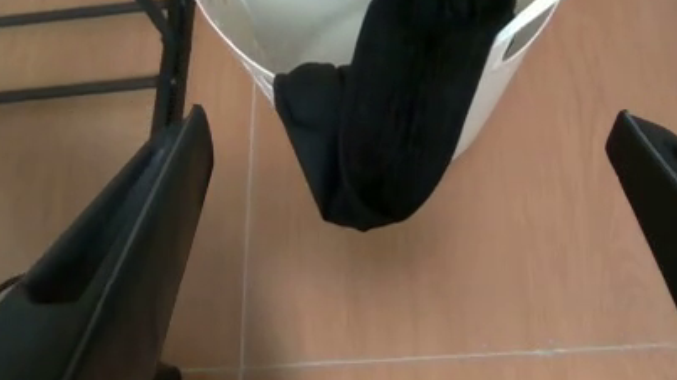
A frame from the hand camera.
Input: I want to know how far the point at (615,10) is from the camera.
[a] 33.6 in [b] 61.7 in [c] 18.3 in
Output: [a] 33.6 in
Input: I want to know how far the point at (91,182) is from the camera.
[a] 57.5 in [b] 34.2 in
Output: [b] 34.2 in
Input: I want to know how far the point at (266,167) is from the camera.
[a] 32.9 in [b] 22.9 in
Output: [a] 32.9 in
